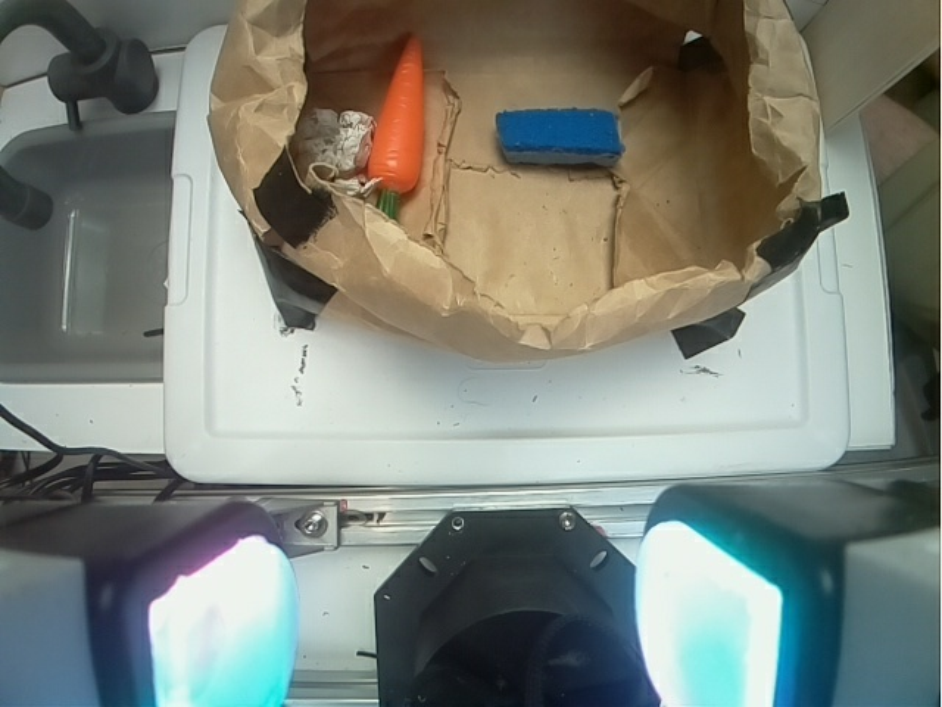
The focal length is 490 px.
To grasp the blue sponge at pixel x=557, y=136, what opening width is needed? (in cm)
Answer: Maybe 3.1 centimeters.
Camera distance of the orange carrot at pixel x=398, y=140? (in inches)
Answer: About 10.5 inches.
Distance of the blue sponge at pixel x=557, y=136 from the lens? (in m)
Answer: The camera is 0.268 meters from the blue sponge at pixel x=557, y=136.
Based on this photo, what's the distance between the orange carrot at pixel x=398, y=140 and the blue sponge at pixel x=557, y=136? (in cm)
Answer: roughly 8.9 centimeters
